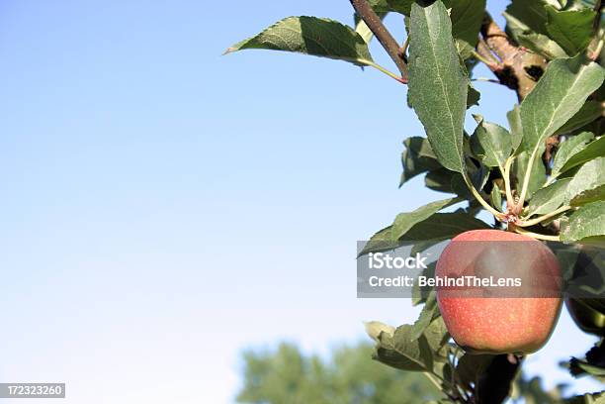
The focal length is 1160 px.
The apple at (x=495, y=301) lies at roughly 67.7 centimeters from the camera.
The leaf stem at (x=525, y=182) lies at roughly 69.5 centimeters from the camera.
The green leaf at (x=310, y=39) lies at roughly 73.0 centimeters from the camera.
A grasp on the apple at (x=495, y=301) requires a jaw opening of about 7.6 centimeters.
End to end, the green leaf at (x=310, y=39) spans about 8.5 centimeters.
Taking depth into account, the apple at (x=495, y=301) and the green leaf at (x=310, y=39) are 20.0 centimeters apart.
